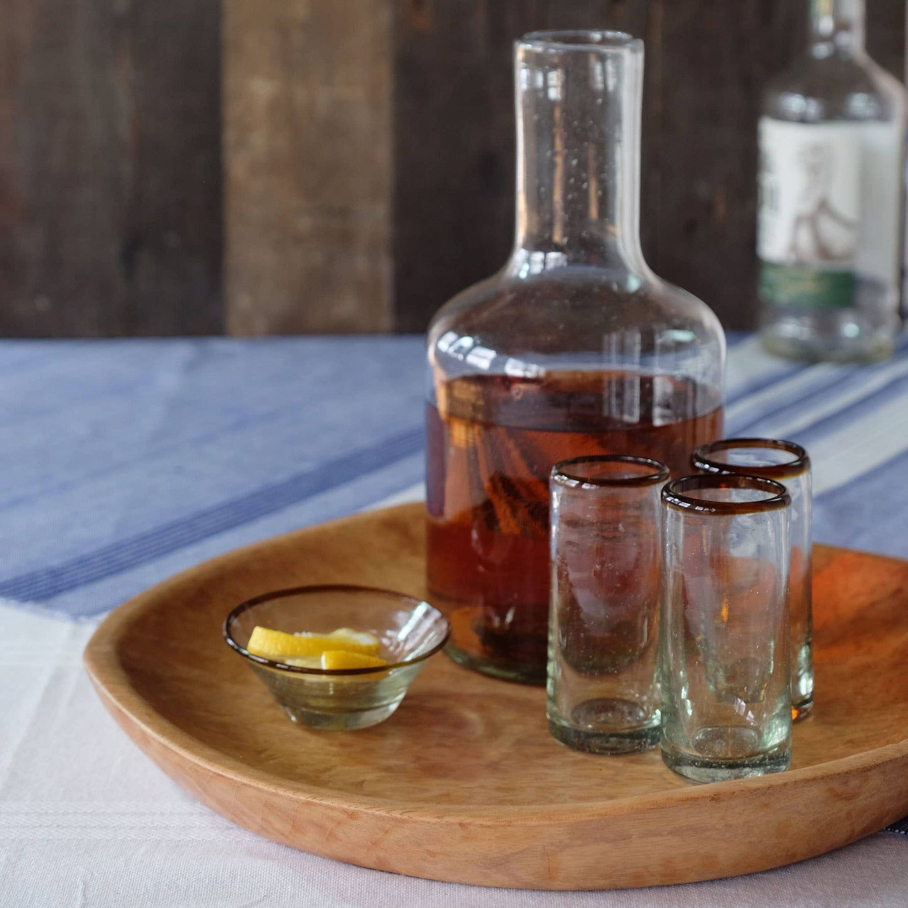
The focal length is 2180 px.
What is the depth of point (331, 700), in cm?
76.4
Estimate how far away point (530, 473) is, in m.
0.805
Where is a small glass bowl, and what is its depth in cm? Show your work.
Location: (350, 685)
Edge pixels: (227, 643), (436, 652)
Apparent size = sqrt((436 - 227)**2 + (652 - 643)**2) = 209 px
True size ~ 7.7 cm
Depth = focal length * true size / apparent size = 2180 * 7.7 / 209 = 80.3 cm
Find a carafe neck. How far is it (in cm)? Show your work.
Location: (577, 150)
Edge pixels: (575, 262), (579, 32)
Apparent size = sqrt((579 - 575)**2 + (262 - 32)**2) = 230 px
True size ~ 8.6 cm
Depth = focal length * true size / apparent size = 2180 * 8.6 / 230 = 81.5 cm
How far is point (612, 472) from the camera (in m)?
0.763
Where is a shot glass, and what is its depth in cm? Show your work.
Location: (726, 626)
Edge pixels: (722, 474), (726, 779)
Apparent size = sqrt((726 - 722)**2 + (779 - 474)**2) = 305 px
True size ~ 10.0 cm
Depth = focal length * true size / apparent size = 2180 * 10.0 / 305 = 71.5 cm
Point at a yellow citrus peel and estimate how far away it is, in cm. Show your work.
Location: (310, 644)
Edge pixels: (246, 644), (377, 644)
Apparent size = 377 - 246 = 131 px
True size ~ 4.6 cm
Depth = focal length * true size / apparent size = 2180 * 4.6 / 131 = 76.5 cm
